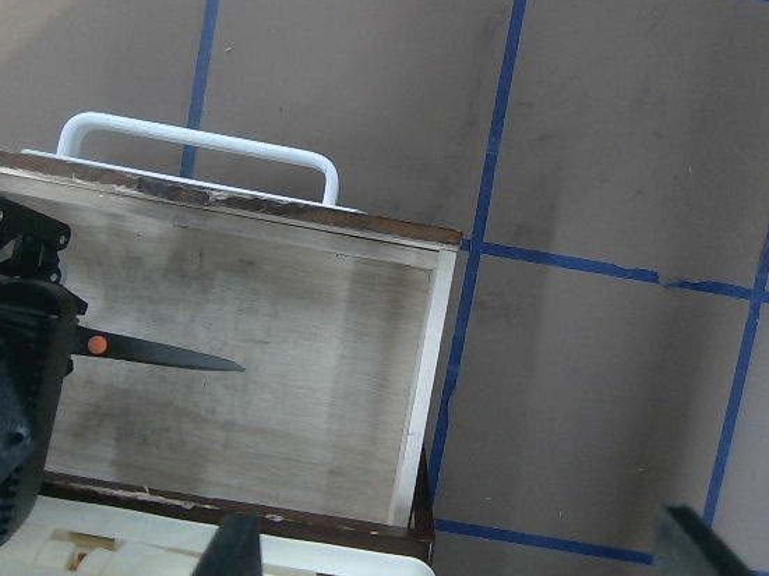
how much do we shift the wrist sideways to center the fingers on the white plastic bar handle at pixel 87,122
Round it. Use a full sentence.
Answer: The TCP must translate sideways to align with the white plastic bar handle at pixel 87,122, by 8 inches left.
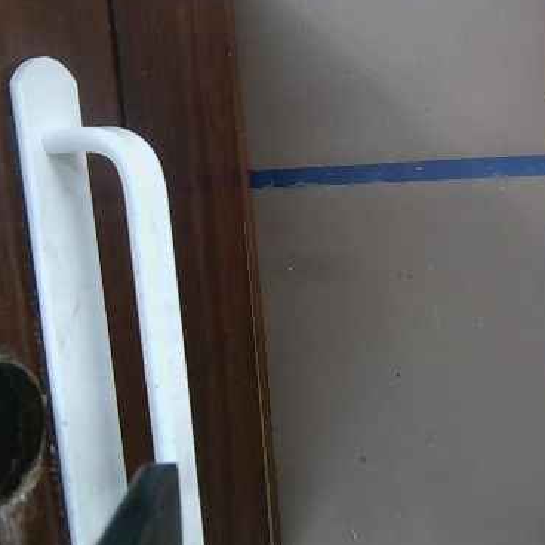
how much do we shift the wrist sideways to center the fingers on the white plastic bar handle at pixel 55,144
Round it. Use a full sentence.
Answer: The TCP must translate sideways to align with the white plastic bar handle at pixel 55,144, by 4 inches left.
